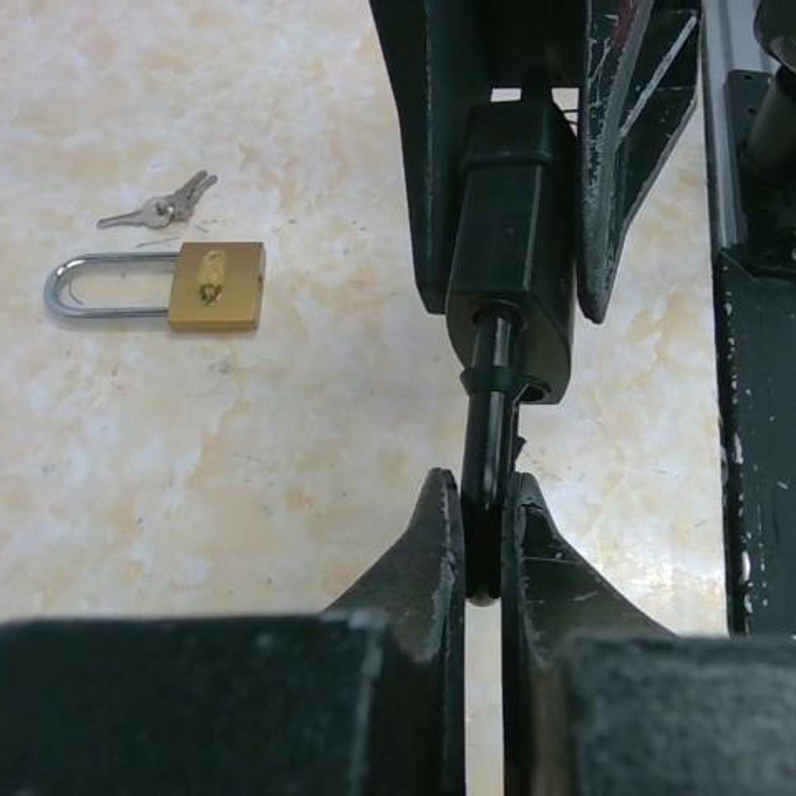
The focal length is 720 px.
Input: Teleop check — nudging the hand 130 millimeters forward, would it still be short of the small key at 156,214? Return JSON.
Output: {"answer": true}
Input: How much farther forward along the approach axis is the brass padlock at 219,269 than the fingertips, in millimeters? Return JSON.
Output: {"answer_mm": 227}
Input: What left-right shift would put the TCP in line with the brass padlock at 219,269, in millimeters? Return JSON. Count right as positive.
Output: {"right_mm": -148}
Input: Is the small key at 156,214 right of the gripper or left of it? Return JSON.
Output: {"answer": "left"}
